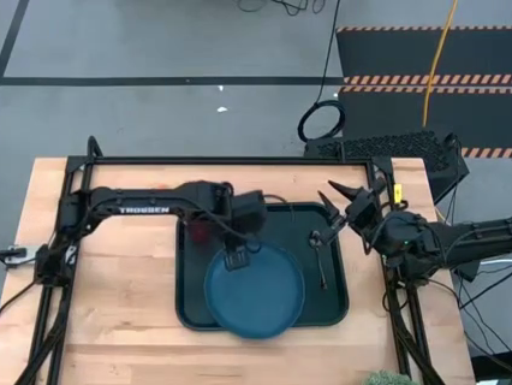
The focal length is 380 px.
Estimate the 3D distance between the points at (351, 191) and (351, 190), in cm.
0.4
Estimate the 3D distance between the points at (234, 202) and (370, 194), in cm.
28.9
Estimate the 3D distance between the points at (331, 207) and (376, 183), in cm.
10.2
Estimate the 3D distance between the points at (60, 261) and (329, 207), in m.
0.621
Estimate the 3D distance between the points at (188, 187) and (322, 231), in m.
0.293
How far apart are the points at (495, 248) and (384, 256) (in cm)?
26.6
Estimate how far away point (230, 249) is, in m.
0.862
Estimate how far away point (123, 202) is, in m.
0.687
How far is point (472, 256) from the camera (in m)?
0.836
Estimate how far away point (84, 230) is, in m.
0.700
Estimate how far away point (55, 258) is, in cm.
86.5
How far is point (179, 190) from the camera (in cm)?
71.4
